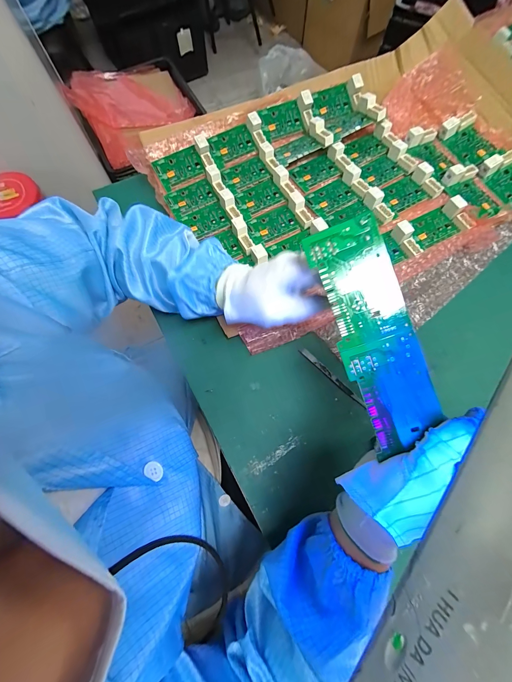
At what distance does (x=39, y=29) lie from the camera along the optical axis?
4.145 feet

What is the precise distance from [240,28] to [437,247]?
2.474 meters

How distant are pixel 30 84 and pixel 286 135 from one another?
0.837m

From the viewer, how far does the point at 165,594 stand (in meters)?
0.216

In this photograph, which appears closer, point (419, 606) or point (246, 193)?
point (419, 606)

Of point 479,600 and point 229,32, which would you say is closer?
point 479,600

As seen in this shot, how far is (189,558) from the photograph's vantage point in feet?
0.827

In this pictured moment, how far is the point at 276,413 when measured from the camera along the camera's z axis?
1.155 feet

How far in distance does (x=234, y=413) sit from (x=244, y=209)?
1.022 feet

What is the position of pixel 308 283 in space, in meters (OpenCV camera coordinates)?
(0.049, -0.053, 0.256)

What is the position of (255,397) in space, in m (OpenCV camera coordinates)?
(-0.001, 0.074, 0.360)

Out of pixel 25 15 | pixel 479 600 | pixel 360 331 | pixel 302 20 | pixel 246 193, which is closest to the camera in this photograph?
pixel 479 600

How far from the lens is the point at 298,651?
22.4cm

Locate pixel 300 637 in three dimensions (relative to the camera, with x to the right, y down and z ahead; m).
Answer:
(0.036, 0.245, 0.228)

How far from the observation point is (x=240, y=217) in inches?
16.04

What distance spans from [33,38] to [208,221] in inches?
68.76

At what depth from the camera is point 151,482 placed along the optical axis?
266mm

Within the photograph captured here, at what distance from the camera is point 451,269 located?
42.0 centimetres

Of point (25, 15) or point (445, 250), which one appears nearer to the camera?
point (445, 250)

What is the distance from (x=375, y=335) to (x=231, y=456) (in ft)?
0.739

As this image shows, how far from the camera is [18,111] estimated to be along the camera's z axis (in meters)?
0.835

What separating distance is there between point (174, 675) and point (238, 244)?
18.02 inches

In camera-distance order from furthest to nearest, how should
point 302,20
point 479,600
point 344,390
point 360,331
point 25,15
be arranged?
point 302,20 → point 25,15 → point 344,390 → point 360,331 → point 479,600
